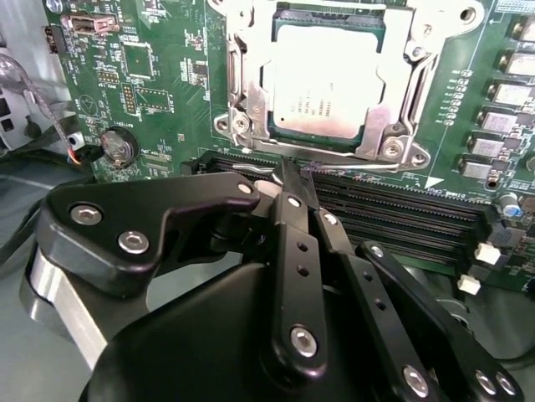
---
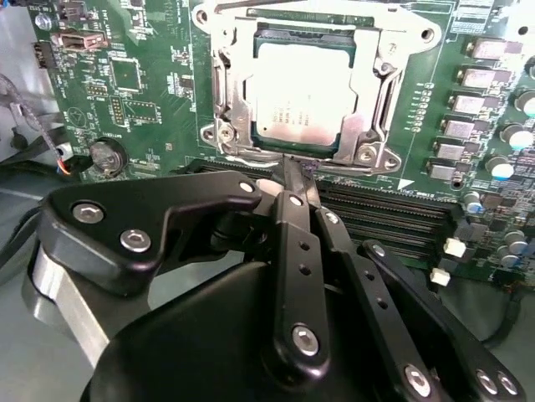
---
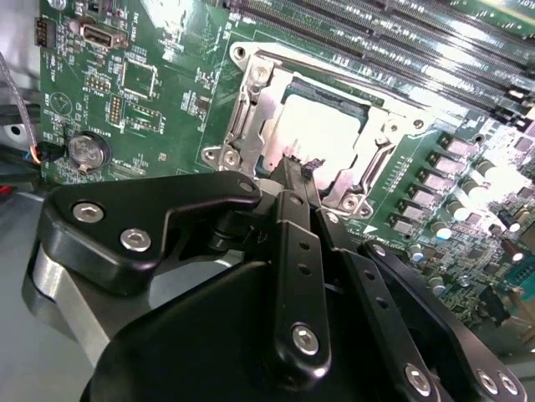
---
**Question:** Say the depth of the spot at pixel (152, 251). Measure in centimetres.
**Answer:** 7cm

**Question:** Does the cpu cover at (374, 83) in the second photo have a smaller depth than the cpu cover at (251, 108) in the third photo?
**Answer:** yes

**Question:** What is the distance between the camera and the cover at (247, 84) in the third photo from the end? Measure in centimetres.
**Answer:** 15cm

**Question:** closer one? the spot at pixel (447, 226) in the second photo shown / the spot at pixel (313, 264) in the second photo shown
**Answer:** the spot at pixel (313, 264) in the second photo shown

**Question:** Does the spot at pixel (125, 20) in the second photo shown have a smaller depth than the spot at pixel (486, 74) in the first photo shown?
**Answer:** no

